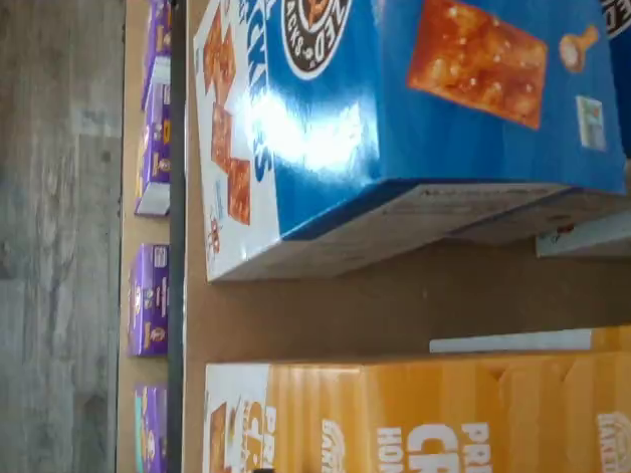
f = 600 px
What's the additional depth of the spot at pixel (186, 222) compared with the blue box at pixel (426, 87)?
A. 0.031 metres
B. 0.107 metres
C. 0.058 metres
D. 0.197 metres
D
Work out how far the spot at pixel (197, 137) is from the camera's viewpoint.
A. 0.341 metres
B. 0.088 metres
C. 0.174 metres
A
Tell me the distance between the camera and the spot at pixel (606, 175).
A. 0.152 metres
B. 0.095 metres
A
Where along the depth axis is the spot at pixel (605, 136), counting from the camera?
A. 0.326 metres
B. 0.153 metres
B
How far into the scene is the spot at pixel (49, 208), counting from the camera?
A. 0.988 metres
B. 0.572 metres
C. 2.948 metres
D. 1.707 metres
A
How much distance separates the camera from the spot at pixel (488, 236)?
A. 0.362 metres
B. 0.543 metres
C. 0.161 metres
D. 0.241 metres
A
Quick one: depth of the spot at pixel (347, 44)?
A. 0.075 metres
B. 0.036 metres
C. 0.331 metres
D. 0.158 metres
D
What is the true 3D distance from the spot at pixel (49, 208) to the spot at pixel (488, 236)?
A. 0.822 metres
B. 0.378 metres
A
